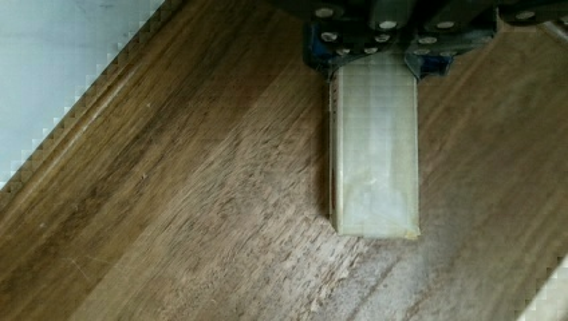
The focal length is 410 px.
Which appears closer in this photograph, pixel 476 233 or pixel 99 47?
pixel 476 233

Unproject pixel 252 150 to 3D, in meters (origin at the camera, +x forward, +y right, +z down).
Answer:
(0.201, -0.018, -0.003)

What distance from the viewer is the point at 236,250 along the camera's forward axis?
0.647 feet

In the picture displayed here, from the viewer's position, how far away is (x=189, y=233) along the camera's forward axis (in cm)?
19.8

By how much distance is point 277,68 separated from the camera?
0.203 m

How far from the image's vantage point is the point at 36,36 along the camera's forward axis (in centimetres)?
21.9

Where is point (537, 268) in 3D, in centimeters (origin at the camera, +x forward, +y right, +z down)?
(19.5, 11.7, 5.3)

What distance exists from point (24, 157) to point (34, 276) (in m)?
0.060

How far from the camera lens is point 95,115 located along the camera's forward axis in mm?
202

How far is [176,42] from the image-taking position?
0.205 meters

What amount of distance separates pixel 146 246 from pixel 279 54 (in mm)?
113

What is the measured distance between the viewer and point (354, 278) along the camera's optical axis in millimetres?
196

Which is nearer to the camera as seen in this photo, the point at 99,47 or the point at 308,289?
the point at 308,289

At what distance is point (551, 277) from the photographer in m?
0.195

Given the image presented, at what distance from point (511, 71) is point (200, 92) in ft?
0.500

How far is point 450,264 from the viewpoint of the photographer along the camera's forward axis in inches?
7.71

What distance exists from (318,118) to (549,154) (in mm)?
113

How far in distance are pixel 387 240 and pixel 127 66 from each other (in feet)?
0.498

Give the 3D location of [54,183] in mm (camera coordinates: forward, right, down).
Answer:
(199, -113, 13)

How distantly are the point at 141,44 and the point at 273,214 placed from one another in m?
0.106
